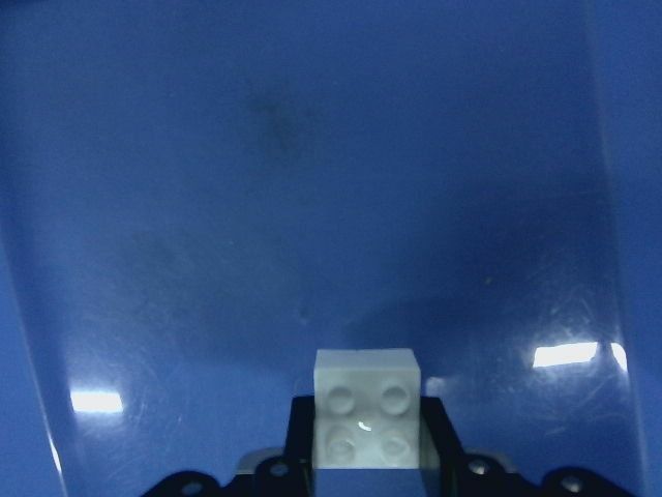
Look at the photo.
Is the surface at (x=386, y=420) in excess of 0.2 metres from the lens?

no

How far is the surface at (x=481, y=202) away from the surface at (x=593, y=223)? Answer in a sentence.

From the surface at (x=481, y=202) to the surface at (x=593, y=223) it is 0.036 metres.

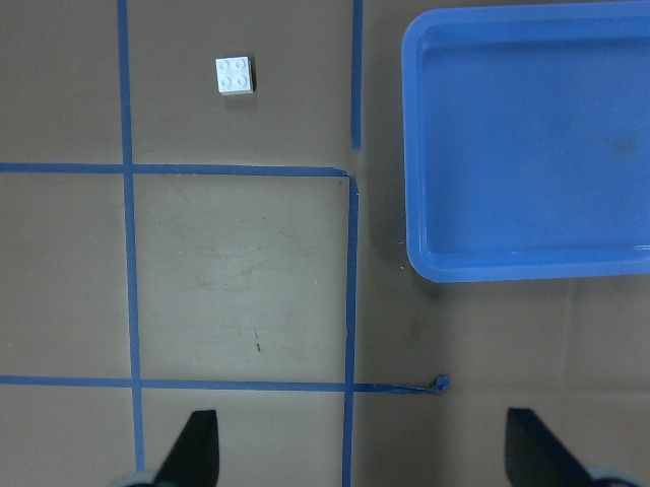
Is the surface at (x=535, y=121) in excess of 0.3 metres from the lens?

yes

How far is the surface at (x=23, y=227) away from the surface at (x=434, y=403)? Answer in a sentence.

From the surface at (x=23, y=227) to the surface at (x=434, y=403) it is 0.481 metres.

